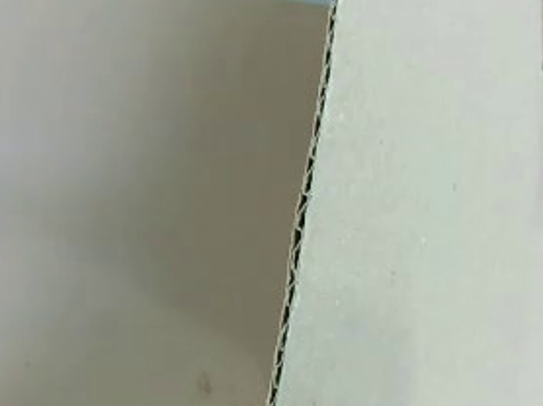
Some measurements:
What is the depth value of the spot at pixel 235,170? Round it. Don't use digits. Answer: thirty centimetres
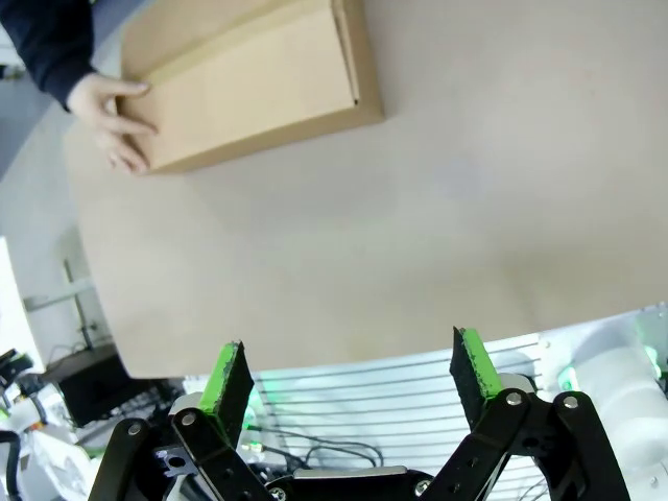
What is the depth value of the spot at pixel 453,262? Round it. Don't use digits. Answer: forty-five centimetres
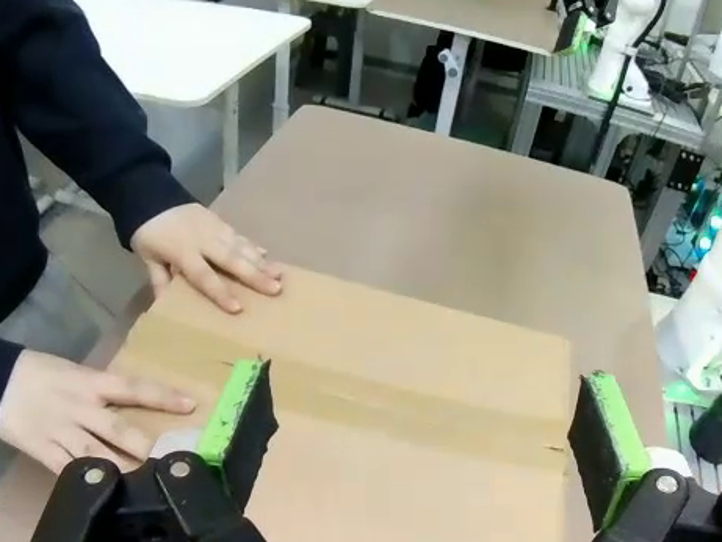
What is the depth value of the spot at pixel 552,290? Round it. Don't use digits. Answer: sixty-eight centimetres
